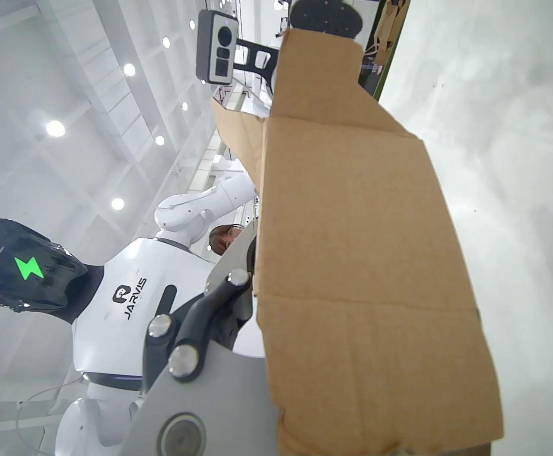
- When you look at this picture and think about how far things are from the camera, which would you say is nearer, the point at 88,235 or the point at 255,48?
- The point at 255,48.
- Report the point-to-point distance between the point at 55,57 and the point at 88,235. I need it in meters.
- Approx. 3.17 meters.
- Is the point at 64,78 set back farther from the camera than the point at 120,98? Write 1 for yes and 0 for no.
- 0
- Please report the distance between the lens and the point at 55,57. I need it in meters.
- Approx. 3.09 meters.
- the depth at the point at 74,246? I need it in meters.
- Approx. 3.58 meters.
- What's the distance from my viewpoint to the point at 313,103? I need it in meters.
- Approx. 0.09 meters.
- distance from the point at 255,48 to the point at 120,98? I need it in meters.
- Approx. 5.40 meters.
